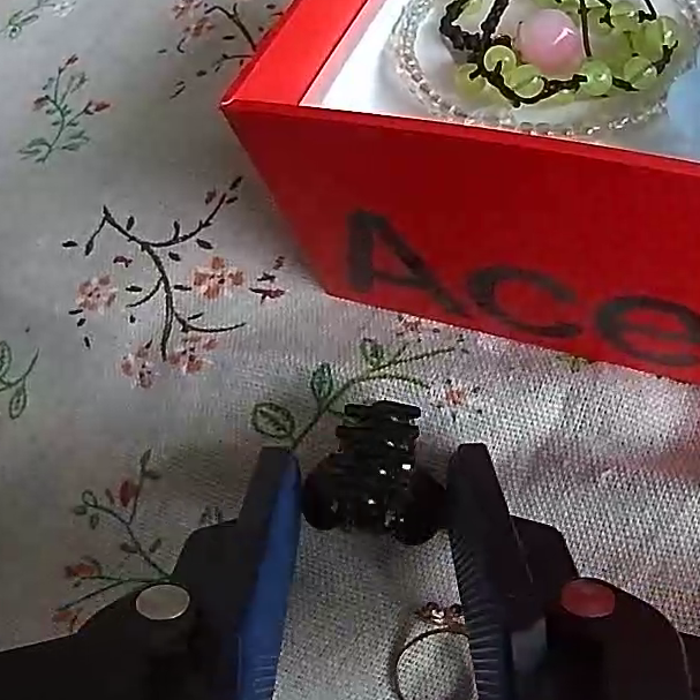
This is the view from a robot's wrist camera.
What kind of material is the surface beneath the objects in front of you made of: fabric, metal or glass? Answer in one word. Fabric
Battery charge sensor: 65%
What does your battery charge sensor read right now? It reads 65%.
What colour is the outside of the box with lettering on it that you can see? The outside of the box is red.
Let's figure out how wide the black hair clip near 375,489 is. about 19 mm
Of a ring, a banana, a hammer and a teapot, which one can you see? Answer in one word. Ring
